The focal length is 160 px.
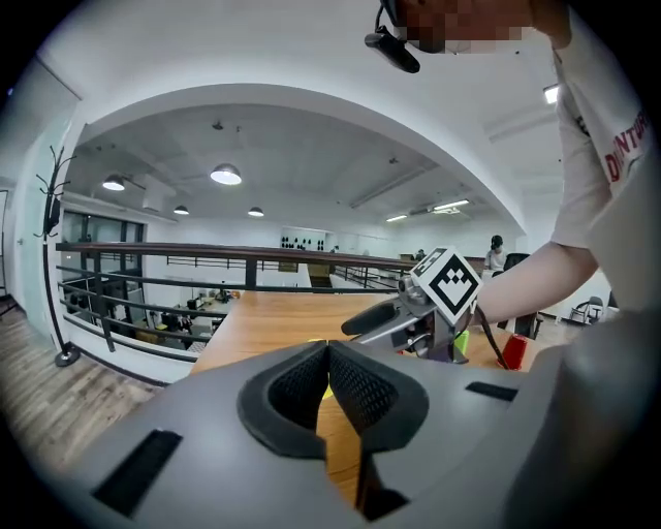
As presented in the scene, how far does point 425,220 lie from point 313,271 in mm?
4862

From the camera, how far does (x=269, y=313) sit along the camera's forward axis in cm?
49.7

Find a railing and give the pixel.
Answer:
(155, 254)

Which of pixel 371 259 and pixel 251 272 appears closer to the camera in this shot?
pixel 251 272

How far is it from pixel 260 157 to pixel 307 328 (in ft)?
14.411

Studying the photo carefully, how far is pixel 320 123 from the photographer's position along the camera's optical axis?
2260 mm

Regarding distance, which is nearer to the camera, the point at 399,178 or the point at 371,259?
the point at 371,259

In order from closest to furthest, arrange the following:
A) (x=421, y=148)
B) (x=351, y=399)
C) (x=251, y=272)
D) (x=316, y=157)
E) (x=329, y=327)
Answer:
(x=351, y=399)
(x=329, y=327)
(x=251, y=272)
(x=421, y=148)
(x=316, y=157)

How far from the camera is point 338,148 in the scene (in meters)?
2.967

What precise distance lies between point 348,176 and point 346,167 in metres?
0.409

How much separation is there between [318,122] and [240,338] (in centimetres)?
337.9

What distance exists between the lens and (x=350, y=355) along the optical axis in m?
0.087

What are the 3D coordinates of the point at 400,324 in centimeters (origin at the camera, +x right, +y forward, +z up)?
(8.7, 16.9, -7.0)

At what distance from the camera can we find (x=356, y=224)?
5874 millimetres

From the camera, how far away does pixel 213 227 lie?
16.409 feet

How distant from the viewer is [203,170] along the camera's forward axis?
348.6 centimetres

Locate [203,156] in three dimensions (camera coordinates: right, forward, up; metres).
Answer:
(-3.144, 2.873, 2.808)

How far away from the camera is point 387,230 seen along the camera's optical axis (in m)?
5.986
